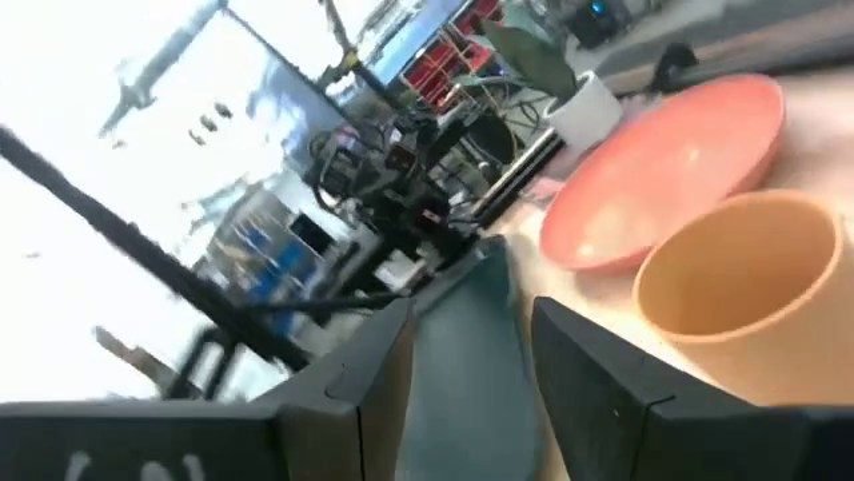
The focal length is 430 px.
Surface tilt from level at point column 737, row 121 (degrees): 38
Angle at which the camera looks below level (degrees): 13
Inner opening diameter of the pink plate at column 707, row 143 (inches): 9.2
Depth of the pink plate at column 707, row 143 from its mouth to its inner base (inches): 1.2
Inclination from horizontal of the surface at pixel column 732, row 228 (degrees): 76
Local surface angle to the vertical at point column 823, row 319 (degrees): 5
